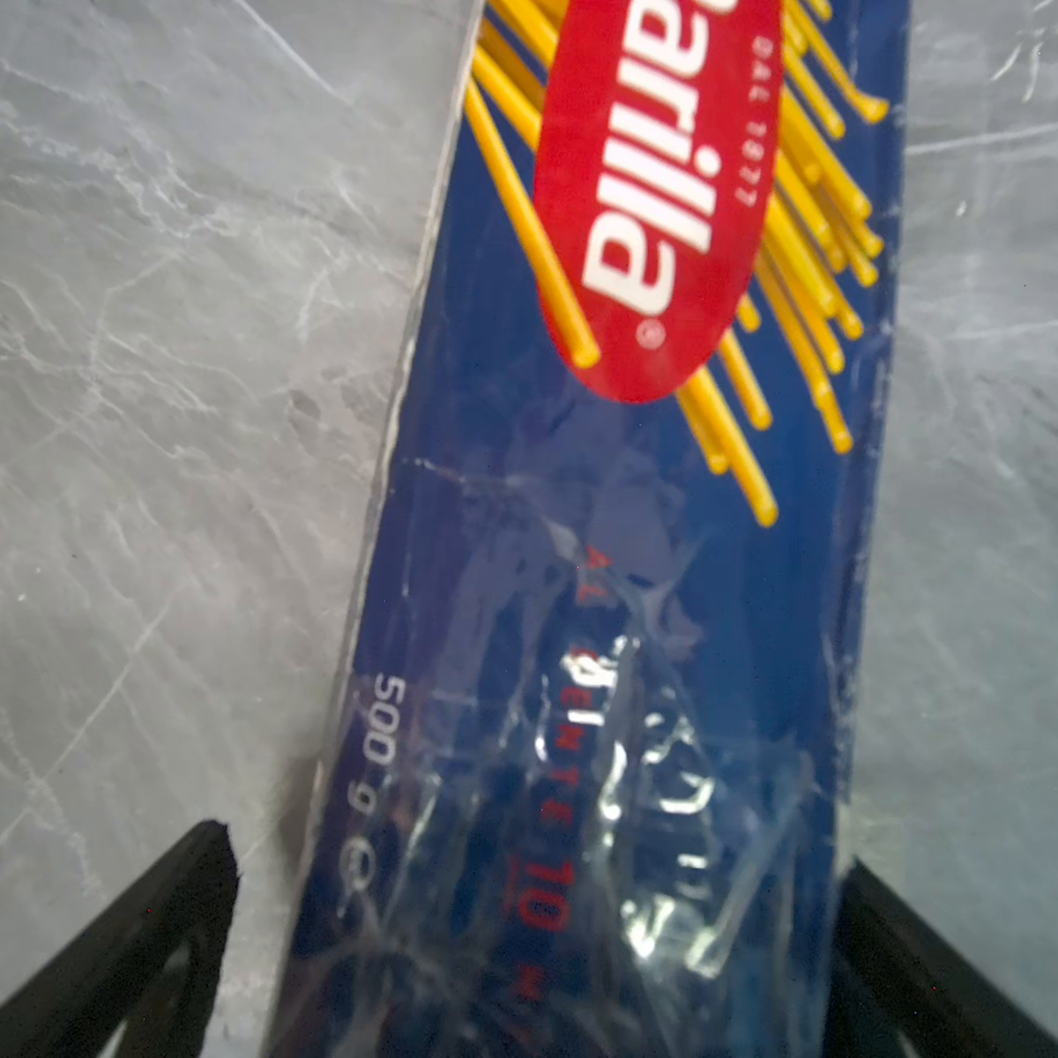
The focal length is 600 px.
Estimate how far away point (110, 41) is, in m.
0.142
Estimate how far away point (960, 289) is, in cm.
11.6
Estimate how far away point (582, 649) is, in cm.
7.1
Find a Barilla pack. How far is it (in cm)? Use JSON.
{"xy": [577, 861], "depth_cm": 6.6}
